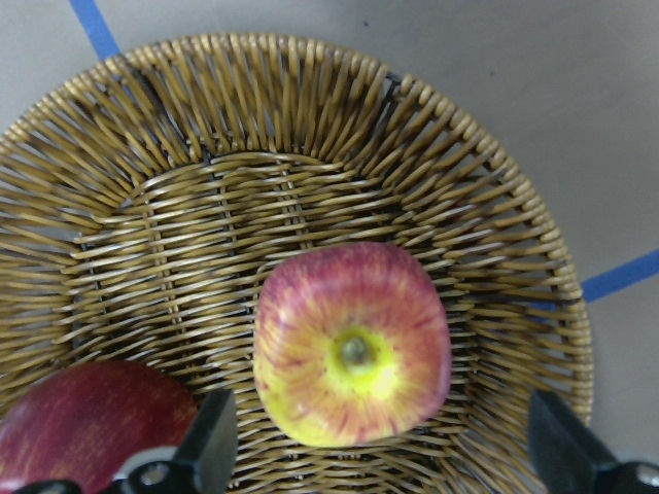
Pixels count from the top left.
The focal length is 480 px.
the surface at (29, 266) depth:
8.2 inches.
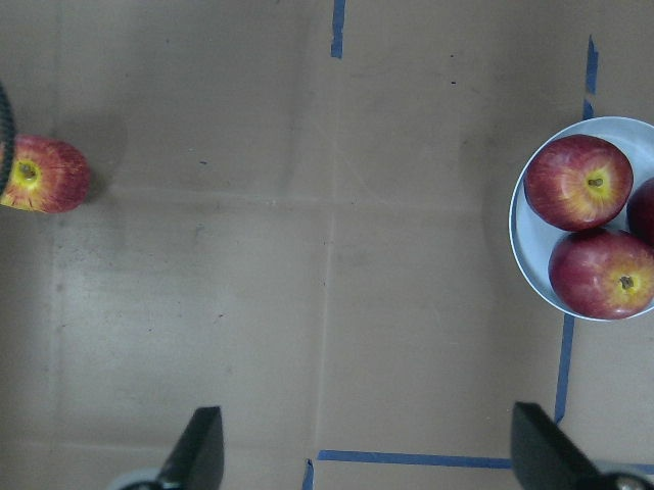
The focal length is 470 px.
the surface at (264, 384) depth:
17.5 inches.
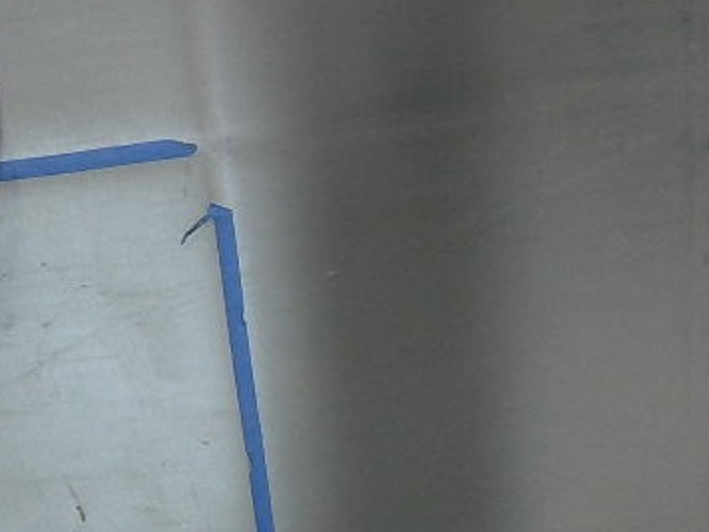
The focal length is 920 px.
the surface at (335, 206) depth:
18.6 inches.
